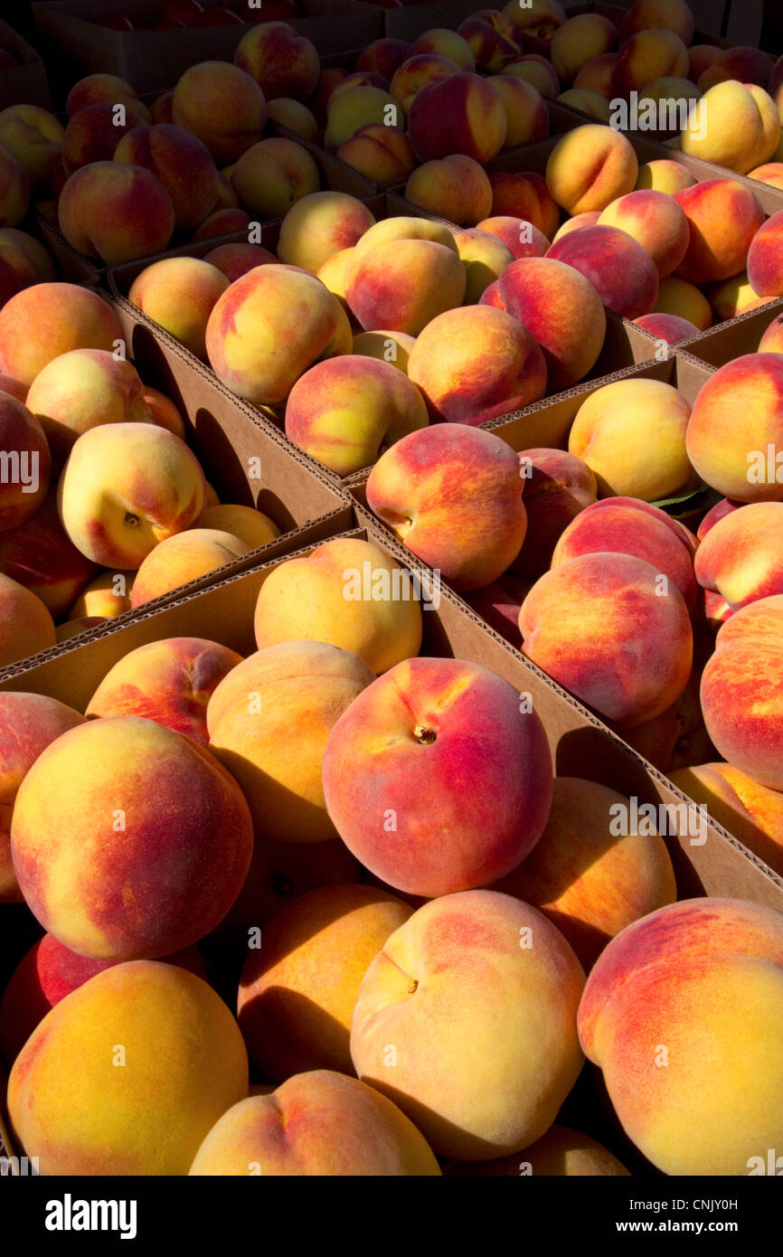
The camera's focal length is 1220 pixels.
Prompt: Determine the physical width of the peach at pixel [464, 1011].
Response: 0.076 metres

